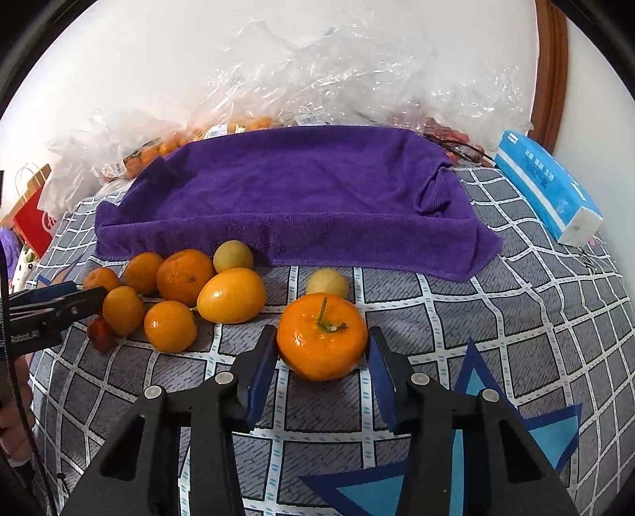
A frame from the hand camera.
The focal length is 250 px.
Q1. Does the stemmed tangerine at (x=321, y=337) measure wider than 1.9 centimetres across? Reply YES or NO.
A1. YES

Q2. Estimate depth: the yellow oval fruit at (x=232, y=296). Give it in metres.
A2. 0.126 metres from the camera.

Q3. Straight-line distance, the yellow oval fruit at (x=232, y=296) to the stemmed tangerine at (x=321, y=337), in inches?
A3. Estimated: 2.3 inches.

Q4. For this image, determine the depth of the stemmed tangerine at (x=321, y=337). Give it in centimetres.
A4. That's 9.8 centimetres.

